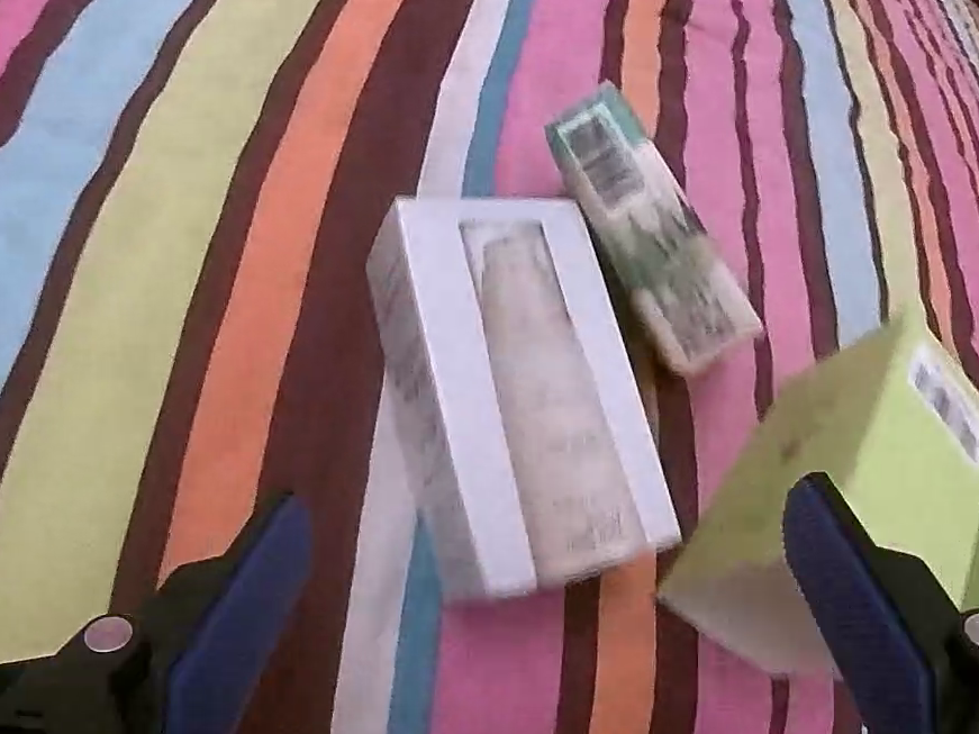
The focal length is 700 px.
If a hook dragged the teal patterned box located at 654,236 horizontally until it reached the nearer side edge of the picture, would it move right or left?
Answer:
right
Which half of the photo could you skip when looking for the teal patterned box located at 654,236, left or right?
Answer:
left
